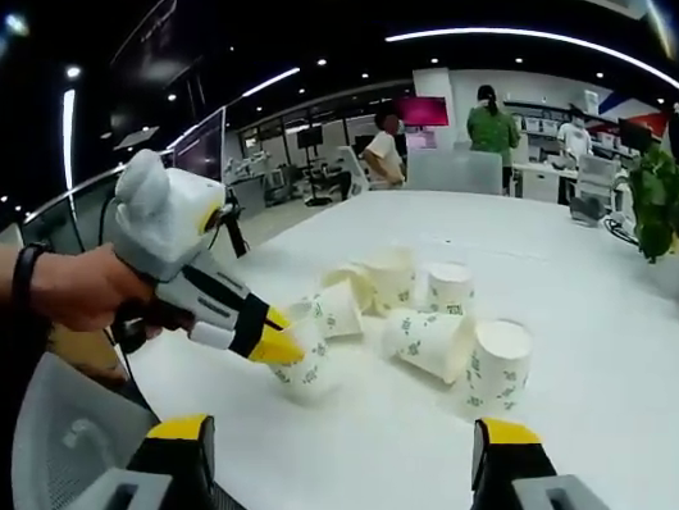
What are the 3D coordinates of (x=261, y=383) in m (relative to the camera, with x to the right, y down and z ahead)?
(-0.095, 0.154, 0.290)

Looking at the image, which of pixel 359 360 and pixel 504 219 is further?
pixel 504 219

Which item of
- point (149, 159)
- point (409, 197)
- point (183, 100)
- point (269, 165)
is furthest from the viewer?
point (269, 165)

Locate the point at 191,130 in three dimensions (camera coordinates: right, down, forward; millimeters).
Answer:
(-421, -375, 635)

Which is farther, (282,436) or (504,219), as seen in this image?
(504,219)

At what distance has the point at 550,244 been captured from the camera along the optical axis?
1.691ft

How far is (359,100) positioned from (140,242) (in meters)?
5.550

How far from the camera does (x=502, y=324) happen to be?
0.202 metres

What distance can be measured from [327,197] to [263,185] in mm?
1385

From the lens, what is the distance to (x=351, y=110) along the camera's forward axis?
486.7cm

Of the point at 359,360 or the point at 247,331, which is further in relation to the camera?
the point at 359,360

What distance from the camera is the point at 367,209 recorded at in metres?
0.971

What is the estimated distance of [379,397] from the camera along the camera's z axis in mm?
249

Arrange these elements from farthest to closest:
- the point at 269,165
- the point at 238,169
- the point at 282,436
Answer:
the point at 269,165, the point at 238,169, the point at 282,436

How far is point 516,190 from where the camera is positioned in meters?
2.133

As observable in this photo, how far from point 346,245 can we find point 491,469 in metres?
0.618

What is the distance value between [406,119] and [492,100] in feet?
3.279

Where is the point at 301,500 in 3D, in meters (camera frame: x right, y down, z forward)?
(-0.033, 0.200, 0.152)

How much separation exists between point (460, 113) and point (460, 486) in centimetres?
489.4

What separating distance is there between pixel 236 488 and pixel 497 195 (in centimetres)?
121.4

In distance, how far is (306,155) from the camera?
4.917 metres

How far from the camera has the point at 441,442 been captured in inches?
7.28

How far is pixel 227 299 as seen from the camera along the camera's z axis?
0.722 feet
